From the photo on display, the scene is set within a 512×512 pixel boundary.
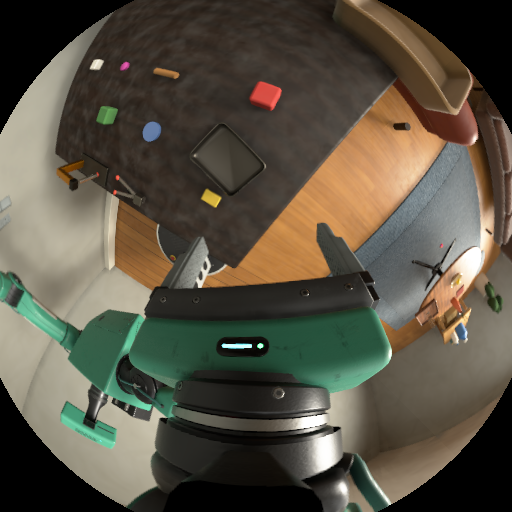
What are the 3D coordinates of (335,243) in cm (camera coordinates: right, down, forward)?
(5.9, -0.9, 11.8)

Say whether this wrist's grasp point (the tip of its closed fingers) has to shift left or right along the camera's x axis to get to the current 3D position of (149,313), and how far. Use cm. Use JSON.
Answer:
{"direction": "left", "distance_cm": 5.8}

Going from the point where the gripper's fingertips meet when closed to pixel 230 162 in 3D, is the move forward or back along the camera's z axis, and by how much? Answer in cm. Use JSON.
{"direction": "forward", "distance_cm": 14.1}

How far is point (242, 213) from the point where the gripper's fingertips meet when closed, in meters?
0.23

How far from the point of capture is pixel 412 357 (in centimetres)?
239.4

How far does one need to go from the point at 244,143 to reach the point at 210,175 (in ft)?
0.31

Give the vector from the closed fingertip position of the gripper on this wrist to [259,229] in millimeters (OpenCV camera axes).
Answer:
(5, -44, 228)

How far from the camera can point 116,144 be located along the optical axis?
0.875ft

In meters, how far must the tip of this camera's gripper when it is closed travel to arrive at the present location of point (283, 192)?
0.21

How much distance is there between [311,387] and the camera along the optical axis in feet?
0.13

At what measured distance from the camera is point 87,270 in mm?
1200

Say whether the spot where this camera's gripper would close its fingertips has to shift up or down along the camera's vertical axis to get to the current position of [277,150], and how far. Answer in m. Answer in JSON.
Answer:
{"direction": "up", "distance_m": 0.188}

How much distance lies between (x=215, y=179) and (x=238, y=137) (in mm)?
99

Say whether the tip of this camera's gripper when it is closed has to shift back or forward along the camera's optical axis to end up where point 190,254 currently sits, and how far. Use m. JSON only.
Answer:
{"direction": "back", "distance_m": 0.025}

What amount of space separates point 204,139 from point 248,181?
12.4 centimetres

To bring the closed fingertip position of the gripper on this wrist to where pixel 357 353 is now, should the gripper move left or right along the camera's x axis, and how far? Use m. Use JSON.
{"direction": "right", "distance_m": 0.030}

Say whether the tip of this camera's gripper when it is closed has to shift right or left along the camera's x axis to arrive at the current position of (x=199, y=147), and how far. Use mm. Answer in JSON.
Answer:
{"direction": "left", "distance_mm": 117}

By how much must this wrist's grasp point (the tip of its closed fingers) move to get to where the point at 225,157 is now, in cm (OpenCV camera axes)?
(-6.5, -18.0, 13.5)

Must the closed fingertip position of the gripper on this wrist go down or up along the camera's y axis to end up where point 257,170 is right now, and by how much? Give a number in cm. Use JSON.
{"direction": "up", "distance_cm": 15.3}

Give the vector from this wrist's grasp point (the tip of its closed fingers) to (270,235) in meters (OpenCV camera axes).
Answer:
(0.109, -0.142, 1.156)
